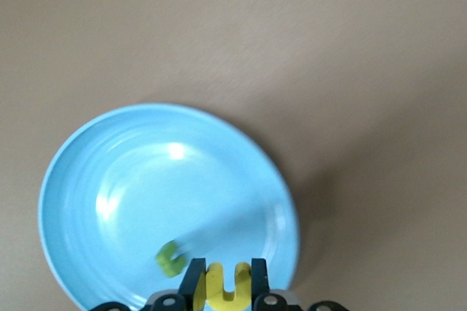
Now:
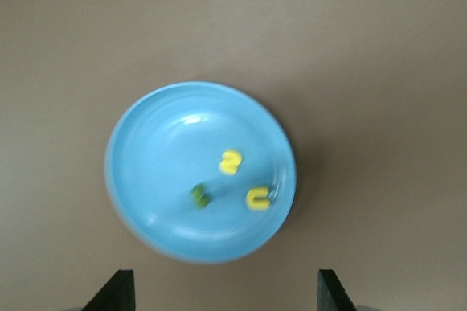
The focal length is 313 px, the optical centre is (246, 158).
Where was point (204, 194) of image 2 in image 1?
[177, 256]
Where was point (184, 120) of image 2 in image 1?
[139, 157]
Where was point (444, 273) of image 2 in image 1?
out of view
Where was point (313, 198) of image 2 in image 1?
[330, 247]
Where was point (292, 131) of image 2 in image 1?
[286, 156]
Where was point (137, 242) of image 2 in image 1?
out of view
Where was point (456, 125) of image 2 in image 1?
out of view
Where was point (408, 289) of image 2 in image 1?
out of view
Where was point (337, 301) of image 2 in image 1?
on the gripper
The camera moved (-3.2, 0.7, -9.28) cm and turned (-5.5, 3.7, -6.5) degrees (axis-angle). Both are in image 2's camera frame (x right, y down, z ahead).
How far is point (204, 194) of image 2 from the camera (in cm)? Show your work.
Same point in image 1: (177, 256)
Lens distortion: small
Corrected for the turn = (177, 256) rotated by (5.5, -3.7, 6.5) degrees = (148, 216)
Disparity in x = 148 - 204 = -56 px
Pixels from centre = 148 - 246 = -98 px
Depth = (focal length × move right - pixels from centre × move ahead) / disparity = (313 × (-3.2) - (-98) × (-9.28)) / (-56) = (-1001.6 - 909.44) / (-56) = -1911.04 / (-56) = 34.1 cm
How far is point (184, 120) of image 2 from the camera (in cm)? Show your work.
Same point in image 1: (139, 157)
Lens distortion: small
Corrected for the turn = (139, 157) rotated by (5.5, -3.7, 6.5) degrees = (118, 113)
Disparity in x = 118 - 184 = -66 px
Pixels from centre = 118 - 246 = -128 px
Depth = (focal length × move right - pixels from centre × move ahead) / disparity = (313 × (-3.2) - (-128) × (-9.28)) / (-66) = (-1001.6 - 1187.84) / (-66) = -2189.44 / (-66) = 33.2 cm
